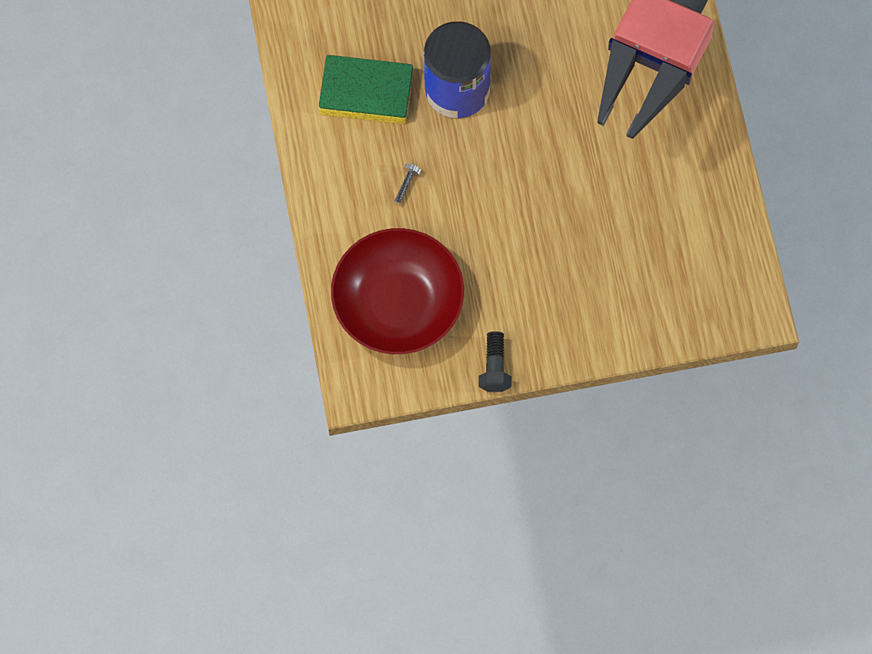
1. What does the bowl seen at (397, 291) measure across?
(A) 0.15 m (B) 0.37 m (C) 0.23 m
A
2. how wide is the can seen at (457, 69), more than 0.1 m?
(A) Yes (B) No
B
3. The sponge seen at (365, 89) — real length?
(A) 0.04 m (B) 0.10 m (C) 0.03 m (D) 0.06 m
B
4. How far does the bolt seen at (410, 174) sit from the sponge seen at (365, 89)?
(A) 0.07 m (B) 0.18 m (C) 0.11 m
C
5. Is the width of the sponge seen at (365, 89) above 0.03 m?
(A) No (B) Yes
B
